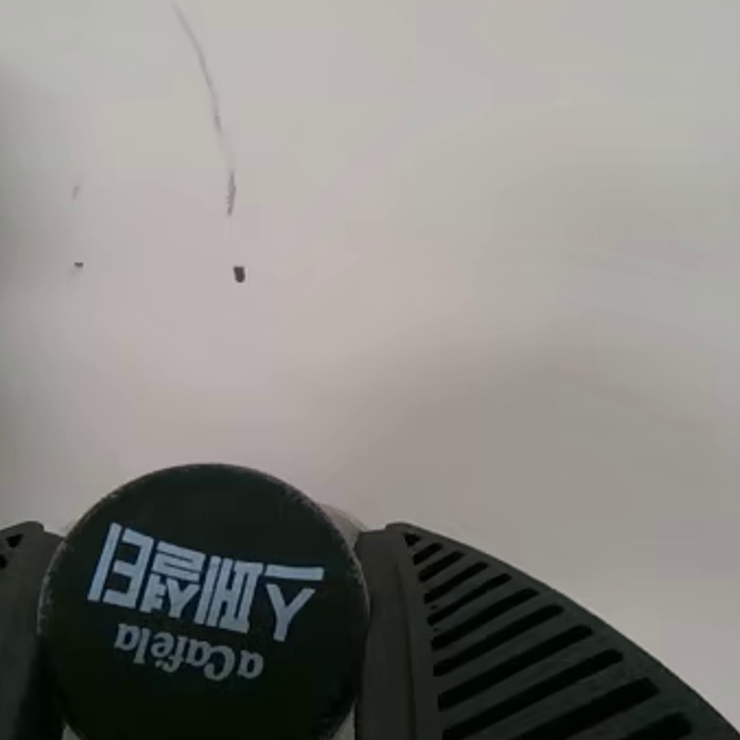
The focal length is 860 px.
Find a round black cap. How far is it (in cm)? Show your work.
Location: (204, 603)
Edge pixels: (55, 674), (363, 581)
Apparent size = sqrt((363 - 55)^2 + (674 - 581)^2) = 322 px
Actual size: about 3.8 cm
Distance = focal length * actual size / apparent size = 860 * 3.8 / 322 = 10.1 cm
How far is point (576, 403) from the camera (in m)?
0.30
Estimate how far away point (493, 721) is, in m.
0.09
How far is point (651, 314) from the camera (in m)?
0.31
